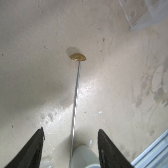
jaws-to-thin metal rod at x=76, y=94 translation (cm; positive means right and up and forward) ... [+1, +1, +5]
